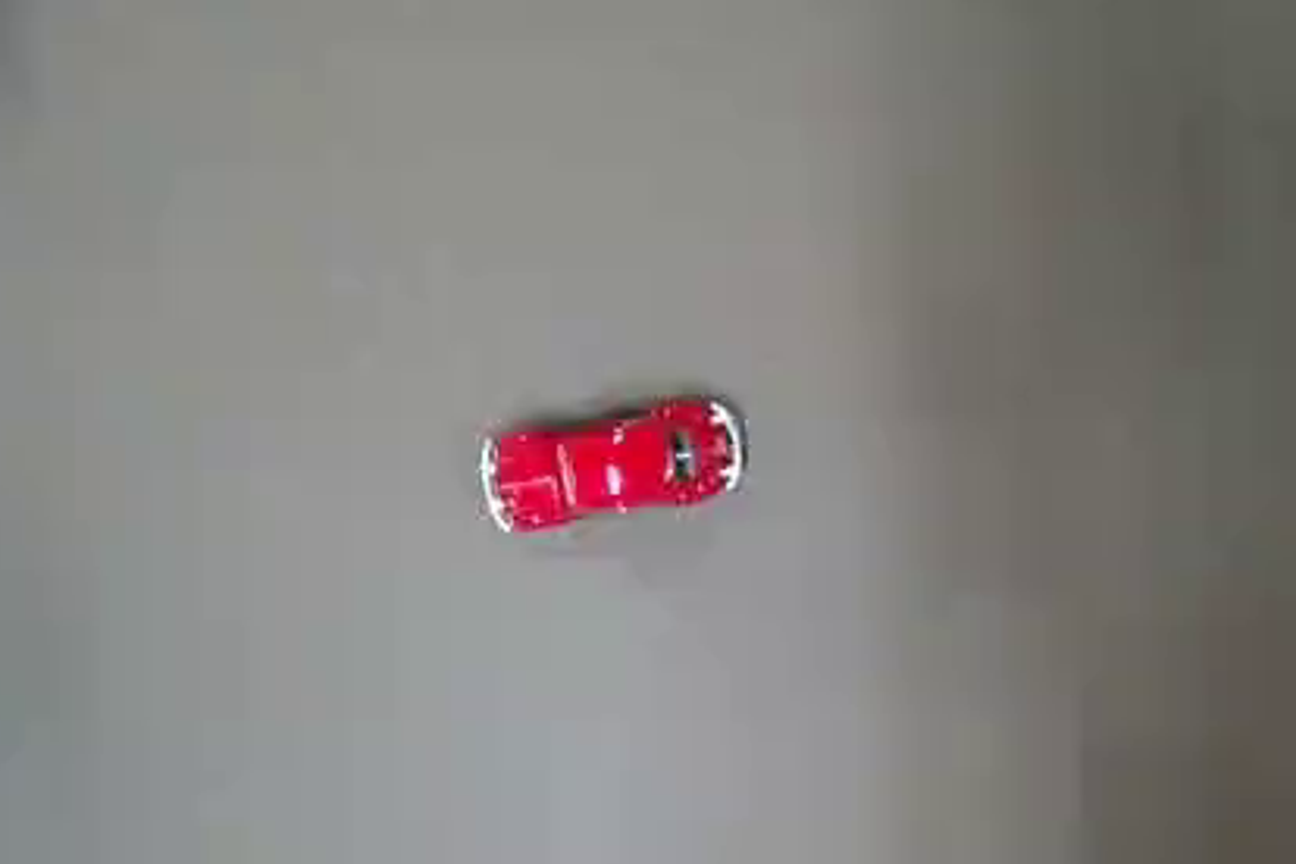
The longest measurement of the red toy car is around 118 mm.
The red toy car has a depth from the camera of 533 mm.
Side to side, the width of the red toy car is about 41 mm.
